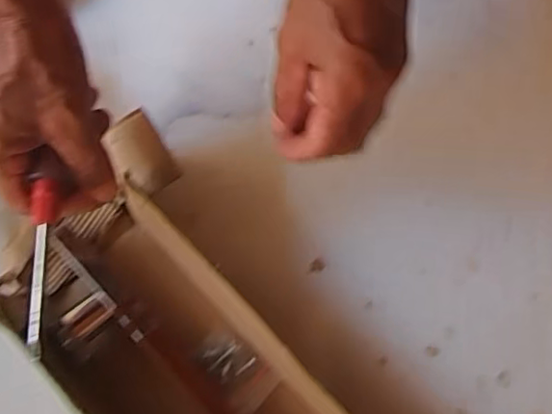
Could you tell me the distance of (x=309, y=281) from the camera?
0.45 metres

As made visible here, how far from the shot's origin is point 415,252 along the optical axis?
0.46 m

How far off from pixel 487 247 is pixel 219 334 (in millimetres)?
206

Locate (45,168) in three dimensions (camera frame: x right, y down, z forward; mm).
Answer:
(-130, -22, 353)

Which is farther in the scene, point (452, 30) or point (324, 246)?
point (452, 30)

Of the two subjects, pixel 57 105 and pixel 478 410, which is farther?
pixel 478 410

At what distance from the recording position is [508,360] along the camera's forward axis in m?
0.44

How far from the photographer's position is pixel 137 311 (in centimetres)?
40.7

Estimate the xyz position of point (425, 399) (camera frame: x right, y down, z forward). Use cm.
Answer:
(10.3, 13.3, 42.5)

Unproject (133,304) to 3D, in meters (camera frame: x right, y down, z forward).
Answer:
(-0.094, 0.064, 0.409)

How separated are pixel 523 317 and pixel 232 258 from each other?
21.4cm

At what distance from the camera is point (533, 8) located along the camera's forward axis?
518 mm

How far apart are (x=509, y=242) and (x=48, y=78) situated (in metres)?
0.33

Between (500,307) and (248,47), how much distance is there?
0.916 feet

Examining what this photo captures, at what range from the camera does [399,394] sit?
0.42 meters

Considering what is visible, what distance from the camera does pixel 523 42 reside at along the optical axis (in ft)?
1.68

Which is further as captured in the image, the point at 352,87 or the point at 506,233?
the point at 506,233

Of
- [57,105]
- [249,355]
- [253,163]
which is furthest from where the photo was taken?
[253,163]

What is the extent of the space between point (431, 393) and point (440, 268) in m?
0.09

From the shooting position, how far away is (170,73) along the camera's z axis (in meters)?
0.49

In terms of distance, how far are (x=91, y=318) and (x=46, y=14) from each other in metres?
0.19

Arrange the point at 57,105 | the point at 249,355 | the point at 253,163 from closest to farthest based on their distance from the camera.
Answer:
the point at 57,105
the point at 249,355
the point at 253,163

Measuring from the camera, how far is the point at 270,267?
1.466 ft
